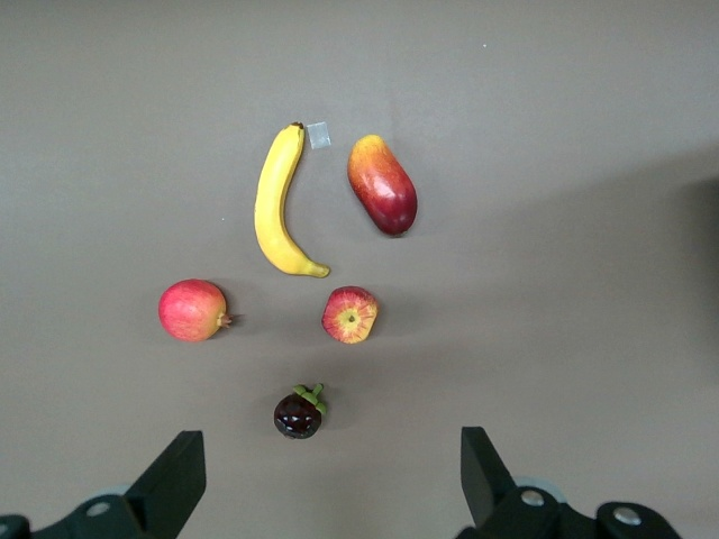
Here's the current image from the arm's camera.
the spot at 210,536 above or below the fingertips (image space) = Below.
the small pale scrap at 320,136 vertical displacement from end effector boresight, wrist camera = Up: 0.200 m.
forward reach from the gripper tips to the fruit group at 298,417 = 0.371 m.
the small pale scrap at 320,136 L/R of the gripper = Left.
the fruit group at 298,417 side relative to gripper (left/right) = Left.
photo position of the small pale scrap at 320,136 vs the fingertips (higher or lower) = Higher.
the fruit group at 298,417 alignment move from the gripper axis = Left: 0.072 m; down: 0.151 m.
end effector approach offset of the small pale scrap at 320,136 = 0.396 m.
